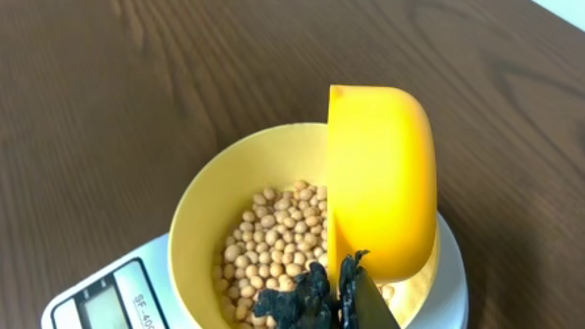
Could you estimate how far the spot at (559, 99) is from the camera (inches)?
13.1 inches.
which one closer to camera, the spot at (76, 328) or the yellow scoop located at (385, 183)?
The yellow scoop located at (385, 183).
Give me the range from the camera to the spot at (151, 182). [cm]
31.3 centimeters.
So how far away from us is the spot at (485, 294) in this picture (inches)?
9.8 inches.
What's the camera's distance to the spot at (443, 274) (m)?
0.217 meters.
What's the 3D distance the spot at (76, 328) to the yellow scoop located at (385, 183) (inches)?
8.3 inches.
